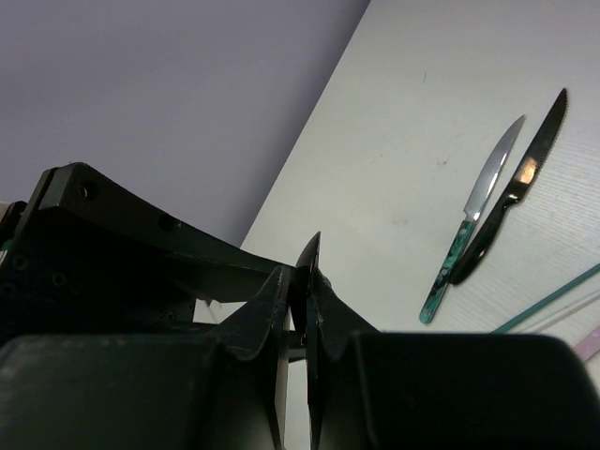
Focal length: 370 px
[request] Given the spot at (x=380, y=103) and the spot at (x=52, y=397), return the one farther from the camera.
[reply] The spot at (x=380, y=103)
[request] In this picture, how far from the camera is the spot at (x=204, y=113) in m? No need to be exact.
[reply] 0.59 meters
[request] which one is more distant the spot at (x=210, y=137) or the spot at (x=46, y=59)
[reply] The spot at (x=210, y=137)
[request] Depth reading at the spot at (x=264, y=51) in m? No need to be exact.
[reply] 0.59 meters
[request] What's the as-the-crow-flies distance from the spot at (x=204, y=113) to the spot at (x=14, y=183) in m? No need to be exact.
[reply] 0.28 meters
